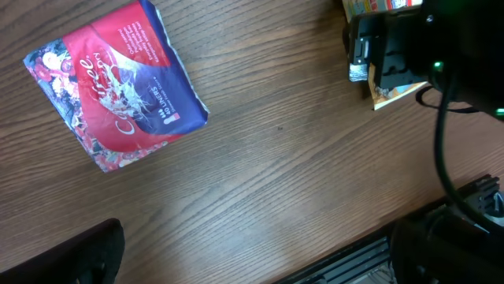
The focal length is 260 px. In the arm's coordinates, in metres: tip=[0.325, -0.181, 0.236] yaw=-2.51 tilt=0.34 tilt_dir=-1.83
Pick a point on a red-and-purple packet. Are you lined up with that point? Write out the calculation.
Red-and-purple packet: pixel (109, 74)
Spot straight below the gripper: (200, 123)
Offset right in the picture ≈ -0.085 m
Offset up in the picture ≈ 0.058 m
Picture right, in the arm's axes = (cos(yaw), sin(yaw)) = (cos(-2.51), sin(-2.51)) = (-0.807, -0.590)
Picture up, in the arm's axes = (-sin(yaw), cos(yaw)) = (0.590, -0.807)
Move = offset right * picture right + offset up * picture up = -0.085 * (-0.807, -0.590) + 0.058 * (0.590, -0.807) = (0.103, 0.003) m
Target = tip + move = (0.325, -0.181) + (0.103, 0.003) = (0.428, -0.178) m
Distance to move = sqrt(0.103^2 + 0.003^2) = 0.103 m
Lined up (within 0.02 m)? 0.103 >= 0.02, so no
